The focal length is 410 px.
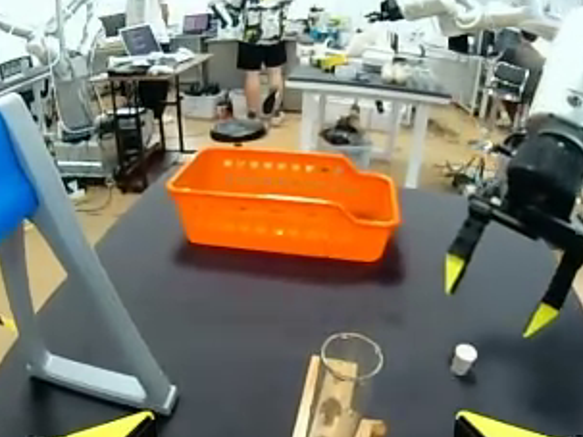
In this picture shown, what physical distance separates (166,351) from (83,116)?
2.672 meters

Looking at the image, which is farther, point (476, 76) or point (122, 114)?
point (476, 76)

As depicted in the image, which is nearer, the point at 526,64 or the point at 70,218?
the point at 70,218

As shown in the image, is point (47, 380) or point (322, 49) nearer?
point (47, 380)

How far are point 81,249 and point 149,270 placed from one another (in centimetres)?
25.4

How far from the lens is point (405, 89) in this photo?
159.0 centimetres

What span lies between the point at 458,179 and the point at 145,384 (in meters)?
2.592

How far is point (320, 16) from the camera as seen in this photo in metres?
3.602

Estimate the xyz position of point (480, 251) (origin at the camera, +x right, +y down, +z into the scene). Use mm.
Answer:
(277, 43, 556)

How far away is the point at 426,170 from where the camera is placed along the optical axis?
285.8 cm

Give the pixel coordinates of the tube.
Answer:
(345, 384)

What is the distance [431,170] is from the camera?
112.57 inches

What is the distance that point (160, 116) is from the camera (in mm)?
2874

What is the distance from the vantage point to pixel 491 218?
37.0cm

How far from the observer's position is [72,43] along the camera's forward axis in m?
2.656

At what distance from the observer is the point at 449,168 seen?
2776 mm

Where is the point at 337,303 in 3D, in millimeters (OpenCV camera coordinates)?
(52, 95, 451)

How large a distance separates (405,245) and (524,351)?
0.746 ft
